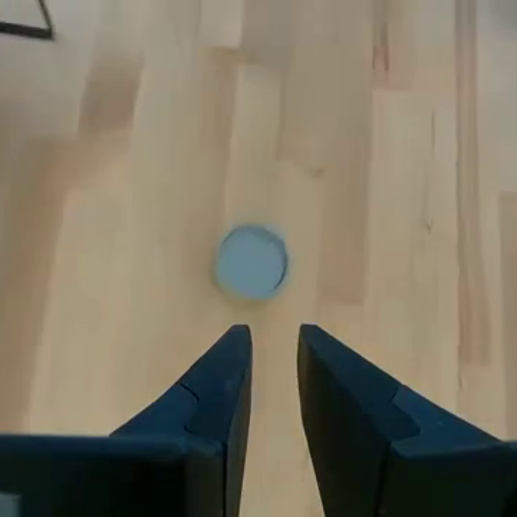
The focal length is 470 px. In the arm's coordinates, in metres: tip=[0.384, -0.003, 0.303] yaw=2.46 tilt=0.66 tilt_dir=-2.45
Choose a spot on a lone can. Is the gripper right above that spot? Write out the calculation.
Lone can: pixel (253, 264)
Where the gripper would land: (187, 389)
Error right in the image ≈ 0.052 m
Error up in the image ≈ 0.103 m
Image right, in the arm's axes = (cos(yaw), sin(yaw)) = (cos(2.46), sin(2.46)) = (-0.777, 0.630)
Image up, in the arm's axes = (-sin(yaw), cos(yaw)) = (-0.630, -0.777)
Move = error right × image right + error up × image up = 0.052 × (-0.777, 0.630) + 0.103 × (-0.630, -0.777) = (-0.105, -0.047) m
Target = tip + move = (0.384, -0.003) + (-0.105, -0.047) = (0.279, -0.050) m
Distance to move = √((-0.105)² + (-0.047)²) = 0.115 m
Lined up (within 0.02 m)? 0.115 ≥ 0.02, so no
